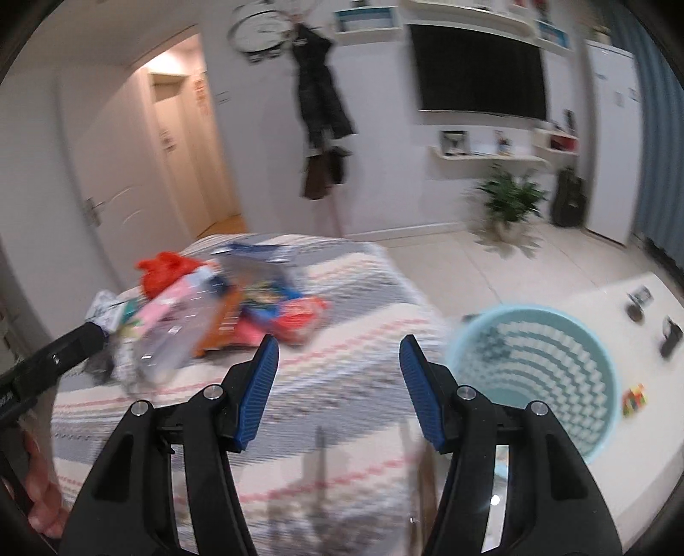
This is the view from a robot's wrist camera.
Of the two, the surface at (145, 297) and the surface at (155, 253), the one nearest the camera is the surface at (145, 297).
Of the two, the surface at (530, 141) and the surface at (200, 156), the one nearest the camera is the surface at (530, 141).
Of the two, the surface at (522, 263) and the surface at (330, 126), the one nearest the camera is the surface at (330, 126).
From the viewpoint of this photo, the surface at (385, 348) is 0.23 m away.
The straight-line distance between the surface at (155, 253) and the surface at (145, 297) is 1.69 m.
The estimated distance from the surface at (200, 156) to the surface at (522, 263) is 3.41 m.
